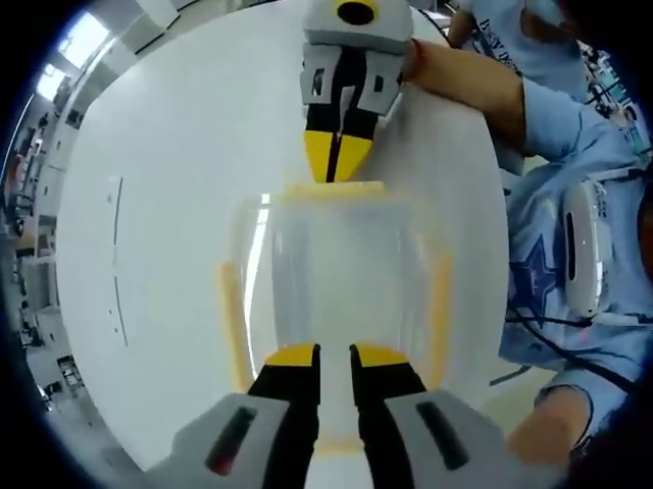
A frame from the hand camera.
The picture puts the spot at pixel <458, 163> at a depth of 7.9 inches.
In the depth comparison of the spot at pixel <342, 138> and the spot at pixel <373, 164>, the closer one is the spot at pixel <342, 138>.
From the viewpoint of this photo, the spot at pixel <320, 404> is 7.6 inches away.
